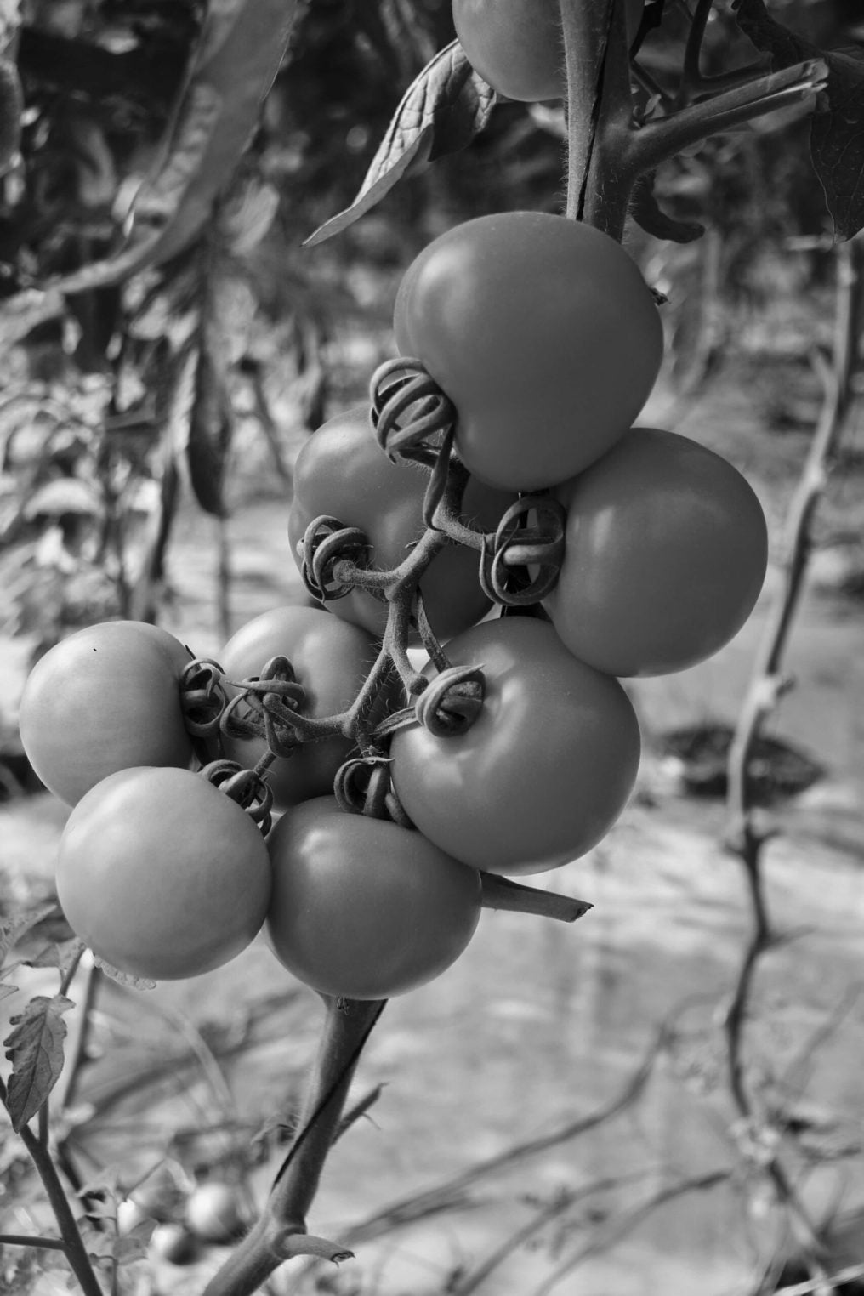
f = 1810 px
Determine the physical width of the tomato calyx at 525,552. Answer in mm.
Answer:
22 mm
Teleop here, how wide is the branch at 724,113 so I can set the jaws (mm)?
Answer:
10 mm
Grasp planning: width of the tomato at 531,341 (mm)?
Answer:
69 mm
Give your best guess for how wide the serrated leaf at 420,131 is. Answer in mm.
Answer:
24 mm
